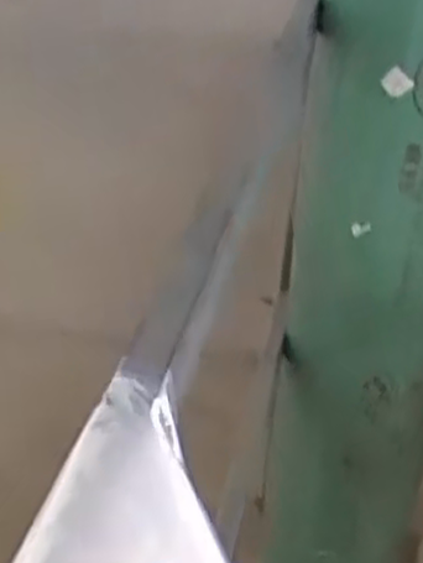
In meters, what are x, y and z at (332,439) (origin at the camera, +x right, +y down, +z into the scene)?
(0.189, 0.249, 1.496)

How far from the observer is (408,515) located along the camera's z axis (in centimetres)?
159.3

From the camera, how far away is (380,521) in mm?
1585

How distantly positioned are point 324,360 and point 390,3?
19.95 inches

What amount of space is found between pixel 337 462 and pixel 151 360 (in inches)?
42.57

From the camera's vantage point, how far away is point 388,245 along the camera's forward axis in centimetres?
129.5

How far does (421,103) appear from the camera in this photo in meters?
1.22

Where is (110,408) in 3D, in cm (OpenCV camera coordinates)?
(-4.7, 5.9, 44.4)

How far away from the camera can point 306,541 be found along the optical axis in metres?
1.57

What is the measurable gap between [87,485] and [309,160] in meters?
1.06

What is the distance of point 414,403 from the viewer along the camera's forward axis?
4.887ft

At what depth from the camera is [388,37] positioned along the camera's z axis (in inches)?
55.21

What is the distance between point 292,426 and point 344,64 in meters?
0.53

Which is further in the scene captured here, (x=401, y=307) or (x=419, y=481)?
(x=419, y=481)

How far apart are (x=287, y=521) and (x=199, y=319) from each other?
3.496 feet

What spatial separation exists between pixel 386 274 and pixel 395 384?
22.4cm

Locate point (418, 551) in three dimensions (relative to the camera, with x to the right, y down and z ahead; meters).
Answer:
(0.353, 0.458, 1.606)

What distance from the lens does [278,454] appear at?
58.42 inches

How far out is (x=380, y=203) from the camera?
1.28 m
